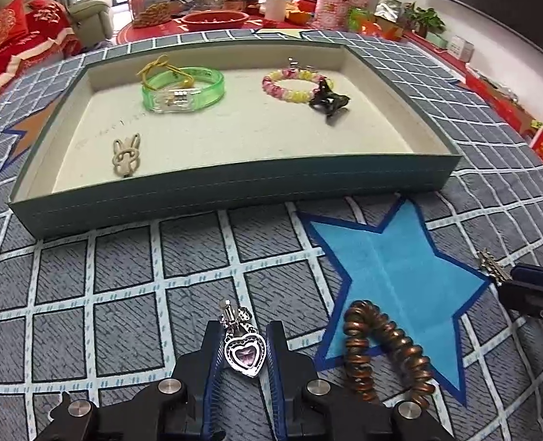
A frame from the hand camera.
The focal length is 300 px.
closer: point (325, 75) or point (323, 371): point (323, 371)
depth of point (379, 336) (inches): 5
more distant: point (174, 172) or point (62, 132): point (62, 132)
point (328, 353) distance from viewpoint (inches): 5
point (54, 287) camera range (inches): 5
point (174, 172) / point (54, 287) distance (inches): 4
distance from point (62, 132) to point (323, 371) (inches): 10
